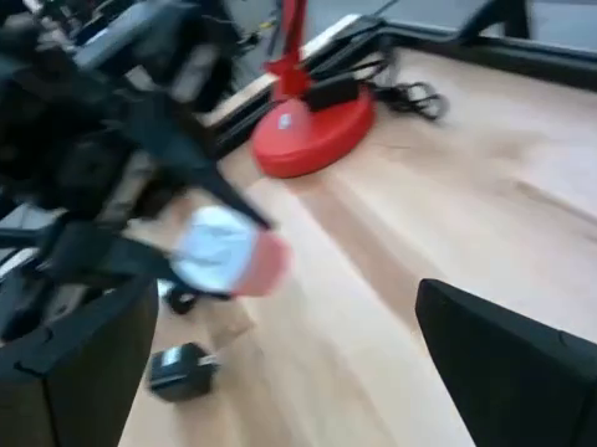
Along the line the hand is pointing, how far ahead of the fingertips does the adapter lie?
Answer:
139 mm
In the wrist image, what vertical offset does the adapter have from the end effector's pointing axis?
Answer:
down by 146 mm
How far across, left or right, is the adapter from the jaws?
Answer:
left by 63 mm
